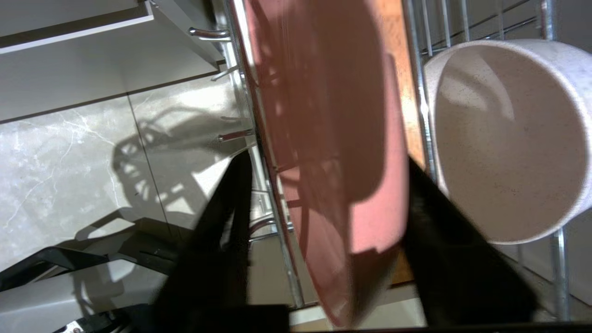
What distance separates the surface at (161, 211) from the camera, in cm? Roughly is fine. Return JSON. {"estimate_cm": 78}
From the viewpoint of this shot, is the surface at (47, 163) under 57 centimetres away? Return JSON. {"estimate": false}
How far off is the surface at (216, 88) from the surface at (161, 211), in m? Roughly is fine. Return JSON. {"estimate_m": 0.35}
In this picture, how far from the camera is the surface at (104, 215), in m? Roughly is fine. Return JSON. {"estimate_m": 0.77}
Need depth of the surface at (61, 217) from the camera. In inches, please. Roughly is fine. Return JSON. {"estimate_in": 30}
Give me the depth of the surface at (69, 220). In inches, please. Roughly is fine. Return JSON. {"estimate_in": 30}
